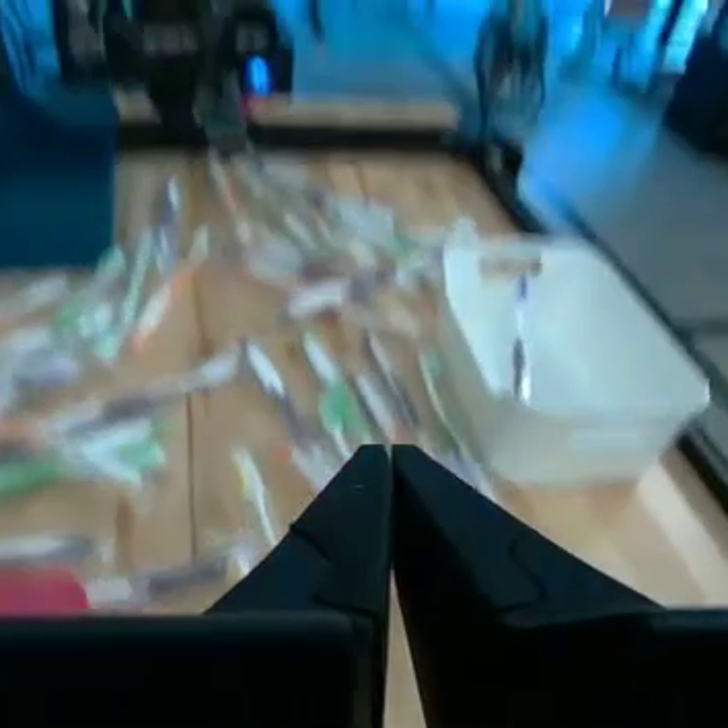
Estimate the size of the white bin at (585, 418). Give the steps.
Real size ≈ 16.5 cm
Edge pixels: (445, 358), (687, 358)
Apparent size = 687 − 445 = 242 px
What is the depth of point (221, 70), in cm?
61.5
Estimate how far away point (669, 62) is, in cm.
367.0
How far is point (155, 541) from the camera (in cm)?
39.4
